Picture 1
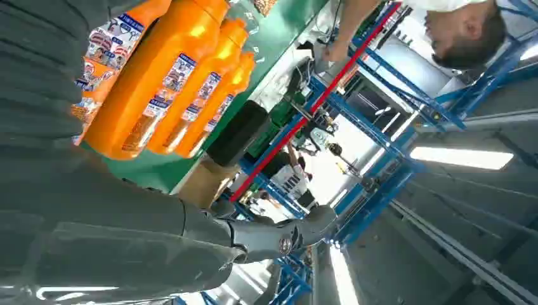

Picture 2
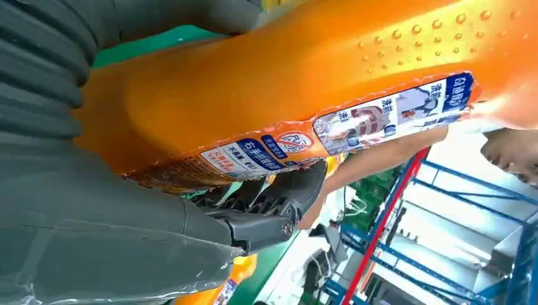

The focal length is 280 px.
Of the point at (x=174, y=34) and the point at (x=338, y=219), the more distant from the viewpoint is the point at (x=338, y=219).
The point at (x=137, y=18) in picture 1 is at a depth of twenty-five centimetres.
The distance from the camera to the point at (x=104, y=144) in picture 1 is thirty-six centimetres.
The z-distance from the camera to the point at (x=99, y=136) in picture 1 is thirty-six centimetres.
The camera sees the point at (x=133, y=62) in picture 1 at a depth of thirty-five centimetres.
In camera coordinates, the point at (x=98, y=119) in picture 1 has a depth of thirty-five centimetres.
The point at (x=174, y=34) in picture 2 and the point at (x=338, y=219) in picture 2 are seventy-eight centimetres apart.
